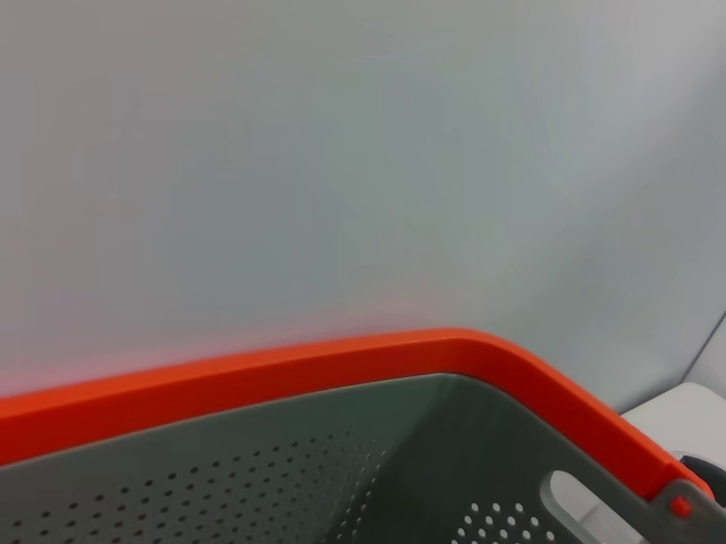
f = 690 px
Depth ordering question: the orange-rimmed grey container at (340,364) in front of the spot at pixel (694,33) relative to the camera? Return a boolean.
True
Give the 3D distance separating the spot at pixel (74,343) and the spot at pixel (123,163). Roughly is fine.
0.07m
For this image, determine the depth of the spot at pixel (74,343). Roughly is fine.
0.24m
